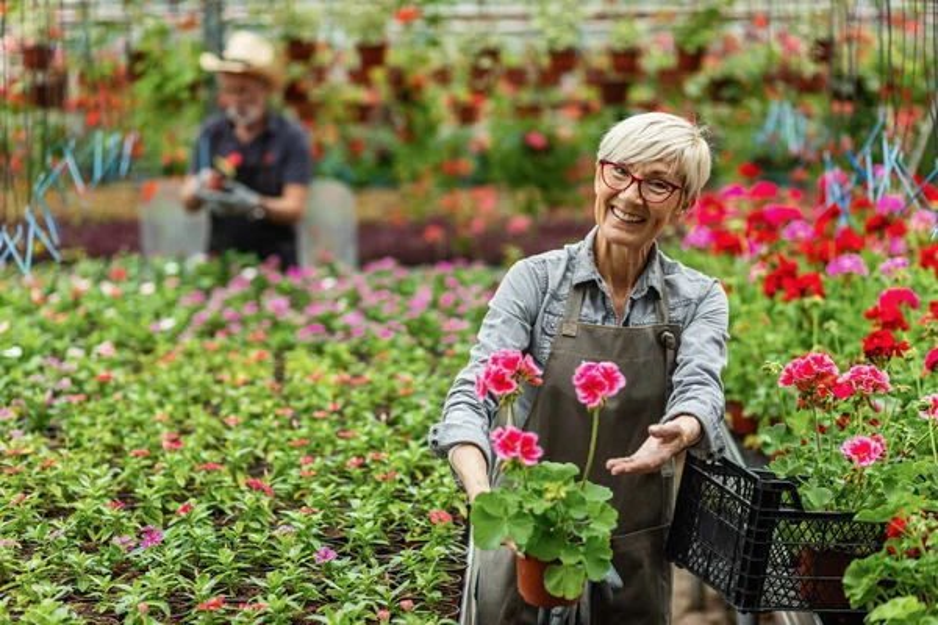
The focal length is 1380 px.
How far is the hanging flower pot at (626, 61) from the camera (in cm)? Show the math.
Opposite edges: (609, 54), (640, 54)
Real span: about 17.9 cm
Span in the image = 640 - 609 = 31 px
Distance from the camera = focal length * real span / span in the image = 1380 * 17.9 / 31 = 796.8 cm
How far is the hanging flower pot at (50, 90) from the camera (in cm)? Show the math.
Opposite edges: (29, 90), (66, 90)
Real span: about 18.4 cm
Span in the image = 66 - 29 = 37 px
Distance from the camera = focal length * real span / span in the image = 1380 * 18.4 / 37 = 686.3 cm
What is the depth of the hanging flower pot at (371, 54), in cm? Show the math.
Opposite edges: (356, 50), (386, 50)
Real span: about 17.4 cm
Span in the image = 386 - 356 = 30 px
Distance from the camera = focal length * real span / span in the image = 1380 * 17.4 / 30 = 800.4 cm
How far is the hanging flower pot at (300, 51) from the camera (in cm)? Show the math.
Opposite edges: (286, 50), (315, 50)
Real span: about 16.6 cm
Span in the image = 315 - 286 = 29 px
Distance from the camera = focal length * real span / span in the image = 1380 * 16.6 / 29 = 789.9 cm
